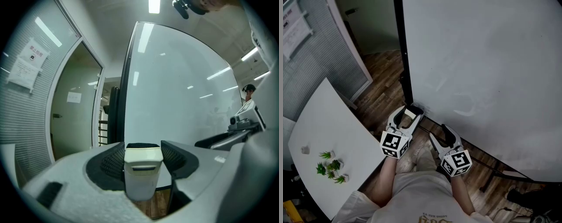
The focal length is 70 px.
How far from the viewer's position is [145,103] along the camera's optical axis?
0.17 meters

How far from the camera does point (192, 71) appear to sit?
191 millimetres

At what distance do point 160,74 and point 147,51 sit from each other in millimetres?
113

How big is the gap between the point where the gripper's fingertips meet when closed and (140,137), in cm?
5.0

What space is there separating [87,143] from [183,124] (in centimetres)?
174.9

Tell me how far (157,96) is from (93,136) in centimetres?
162.3

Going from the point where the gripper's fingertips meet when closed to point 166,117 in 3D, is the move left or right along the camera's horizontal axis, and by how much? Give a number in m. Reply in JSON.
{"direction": "right", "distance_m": 0.061}

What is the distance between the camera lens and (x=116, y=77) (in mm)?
1509

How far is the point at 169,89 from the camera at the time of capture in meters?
0.18

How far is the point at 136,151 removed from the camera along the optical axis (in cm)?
6.8

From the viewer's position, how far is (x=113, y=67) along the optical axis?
1.53 metres

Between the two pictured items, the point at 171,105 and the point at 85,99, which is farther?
the point at 85,99

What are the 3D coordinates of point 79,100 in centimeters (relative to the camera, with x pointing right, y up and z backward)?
(-117.9, 19.8, -99.9)

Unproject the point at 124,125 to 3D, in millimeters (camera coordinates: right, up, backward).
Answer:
(-38, -35, -158)

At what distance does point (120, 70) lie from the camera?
1.51m

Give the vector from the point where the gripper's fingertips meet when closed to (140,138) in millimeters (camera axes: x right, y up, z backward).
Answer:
(-7, -15, -47)

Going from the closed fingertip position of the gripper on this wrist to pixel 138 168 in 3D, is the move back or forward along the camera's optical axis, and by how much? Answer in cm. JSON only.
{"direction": "back", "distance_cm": 5.1}

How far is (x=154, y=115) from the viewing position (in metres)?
0.17

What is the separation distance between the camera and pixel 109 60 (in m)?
1.46

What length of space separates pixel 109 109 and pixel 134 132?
0.08 metres

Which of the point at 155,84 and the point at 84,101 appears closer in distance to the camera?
the point at 155,84

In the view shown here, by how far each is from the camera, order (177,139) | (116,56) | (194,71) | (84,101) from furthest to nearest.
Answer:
(116,56) > (84,101) > (194,71) > (177,139)

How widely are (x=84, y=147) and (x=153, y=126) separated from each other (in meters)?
1.67

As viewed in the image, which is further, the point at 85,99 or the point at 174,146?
the point at 85,99

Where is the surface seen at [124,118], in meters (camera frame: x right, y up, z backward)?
(-0.038, -0.018, -0.159)

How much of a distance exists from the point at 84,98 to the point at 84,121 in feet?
1.54

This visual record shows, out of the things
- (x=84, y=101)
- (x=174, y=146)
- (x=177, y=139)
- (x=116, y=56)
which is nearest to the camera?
(x=174, y=146)
